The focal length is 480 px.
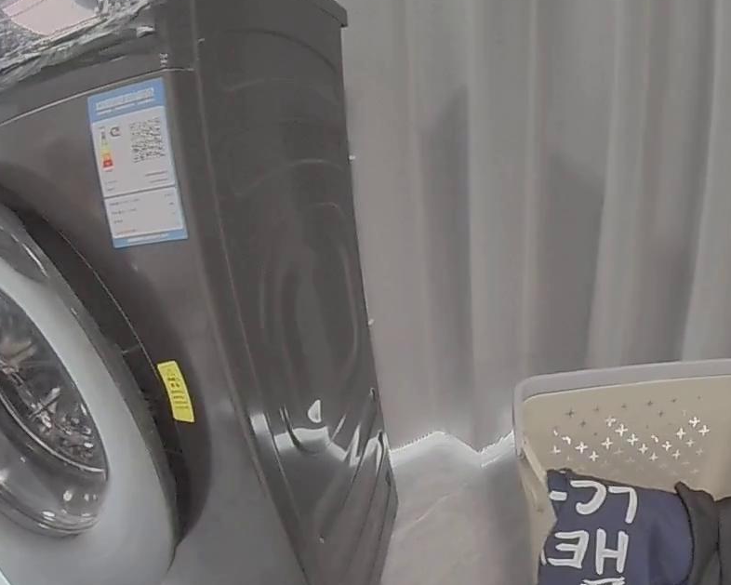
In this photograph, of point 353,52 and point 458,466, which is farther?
point 458,466

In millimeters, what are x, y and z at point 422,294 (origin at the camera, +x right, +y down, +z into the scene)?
(111, 3, 966)

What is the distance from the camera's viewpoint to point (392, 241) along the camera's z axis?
2.994 ft

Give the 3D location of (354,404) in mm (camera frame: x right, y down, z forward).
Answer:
(-18, 153, 675)

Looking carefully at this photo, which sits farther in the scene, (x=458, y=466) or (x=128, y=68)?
(x=458, y=466)

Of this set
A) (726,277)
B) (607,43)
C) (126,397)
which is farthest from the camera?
(726,277)

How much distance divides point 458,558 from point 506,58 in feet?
2.800

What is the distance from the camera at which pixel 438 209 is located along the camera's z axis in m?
0.884

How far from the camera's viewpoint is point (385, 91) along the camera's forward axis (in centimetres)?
84.1

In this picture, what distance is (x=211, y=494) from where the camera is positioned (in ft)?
1.427

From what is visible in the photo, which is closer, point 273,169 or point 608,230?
point 273,169

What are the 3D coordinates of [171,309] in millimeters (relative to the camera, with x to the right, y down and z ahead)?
(-148, 10, 377)

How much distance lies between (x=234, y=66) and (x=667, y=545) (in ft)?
1.766

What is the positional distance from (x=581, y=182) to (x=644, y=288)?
24.1cm

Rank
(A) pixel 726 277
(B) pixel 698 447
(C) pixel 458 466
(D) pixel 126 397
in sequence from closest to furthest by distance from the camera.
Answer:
(D) pixel 126 397, (B) pixel 698 447, (A) pixel 726 277, (C) pixel 458 466

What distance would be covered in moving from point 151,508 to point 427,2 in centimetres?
82.4

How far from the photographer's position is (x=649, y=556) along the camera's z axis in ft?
1.046

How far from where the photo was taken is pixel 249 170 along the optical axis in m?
0.421

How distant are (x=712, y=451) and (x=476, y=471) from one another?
1.610 feet

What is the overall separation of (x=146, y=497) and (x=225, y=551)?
0.120 metres

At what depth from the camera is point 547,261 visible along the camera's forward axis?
892 mm

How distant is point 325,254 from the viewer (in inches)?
23.60

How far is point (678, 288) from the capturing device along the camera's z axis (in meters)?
0.781
